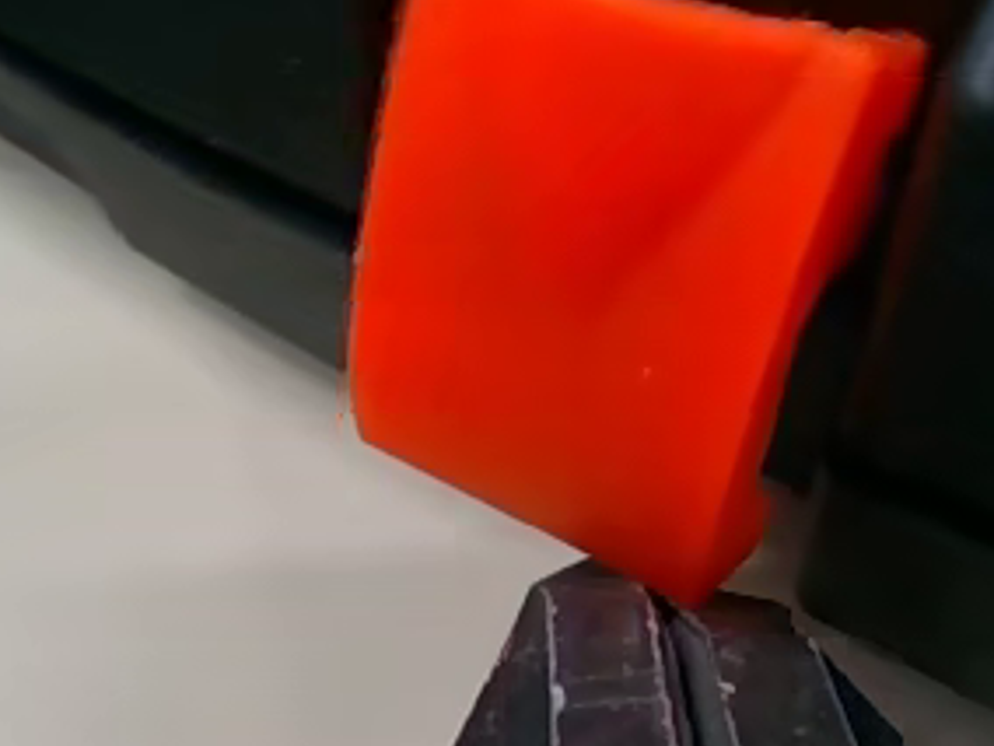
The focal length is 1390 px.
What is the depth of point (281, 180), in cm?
10.3
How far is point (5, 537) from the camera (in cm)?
12.7
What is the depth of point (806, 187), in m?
0.070
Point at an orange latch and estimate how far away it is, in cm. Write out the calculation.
Location: (624, 176)
Opposite edges: (372, 173), (802, 322)
Size in the image = √((802 - 372)² + (322 - 173)²) = 455 px
Actual size ≈ 2.6 cm
Distance = focal length × actual size / size in the image = 1390 × 2.6 / 455 = 7.9 cm
